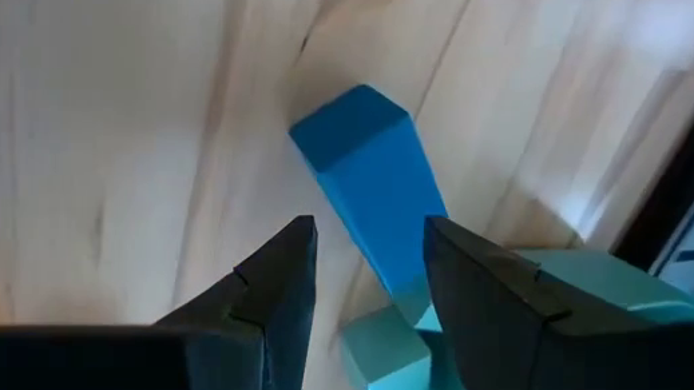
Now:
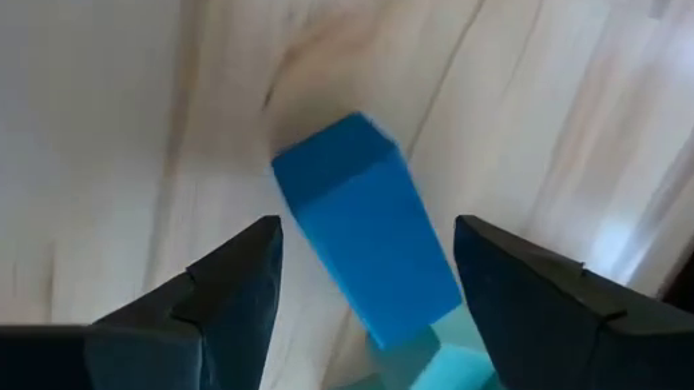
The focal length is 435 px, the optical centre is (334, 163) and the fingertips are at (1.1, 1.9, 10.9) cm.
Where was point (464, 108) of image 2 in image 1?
[468, 64]
